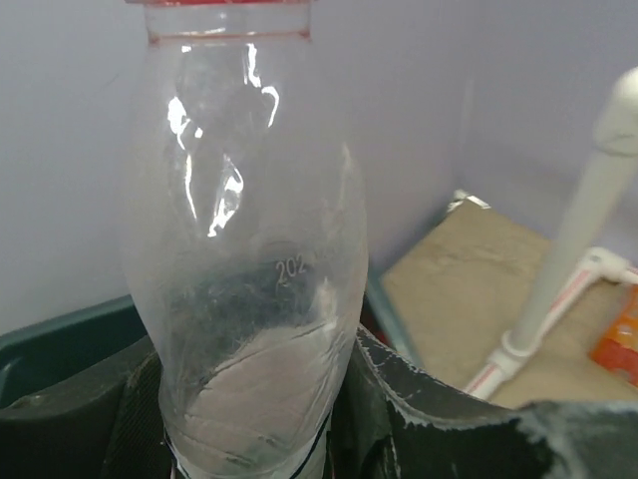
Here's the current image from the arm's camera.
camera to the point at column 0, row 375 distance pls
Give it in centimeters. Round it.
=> 27 centimeters
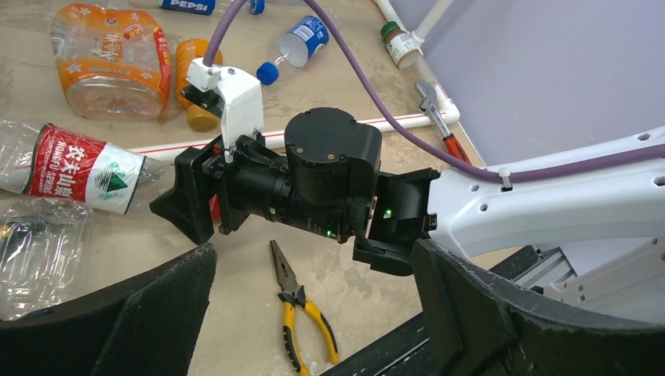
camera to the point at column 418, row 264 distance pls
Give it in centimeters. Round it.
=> 14 centimeters
